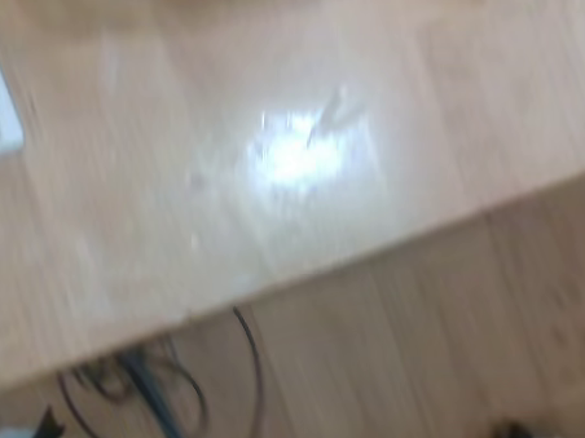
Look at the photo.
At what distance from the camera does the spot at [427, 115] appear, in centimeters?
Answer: 37.3 cm
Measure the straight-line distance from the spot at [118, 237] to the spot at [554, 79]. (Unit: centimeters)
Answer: 21.9 cm
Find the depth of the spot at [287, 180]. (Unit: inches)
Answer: 14.3 in
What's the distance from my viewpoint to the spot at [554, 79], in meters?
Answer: 0.385 m
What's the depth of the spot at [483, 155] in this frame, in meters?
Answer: 0.380 m
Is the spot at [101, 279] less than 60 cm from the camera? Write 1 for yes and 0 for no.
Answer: 1
